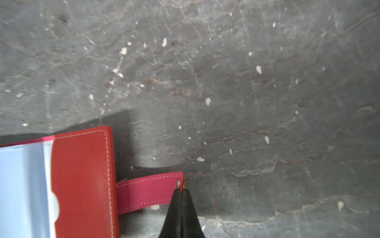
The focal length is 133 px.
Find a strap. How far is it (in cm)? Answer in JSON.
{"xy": [147, 191], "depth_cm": 10.3}
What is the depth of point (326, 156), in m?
0.113
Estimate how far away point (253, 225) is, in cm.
11.5
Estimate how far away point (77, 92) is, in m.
0.120
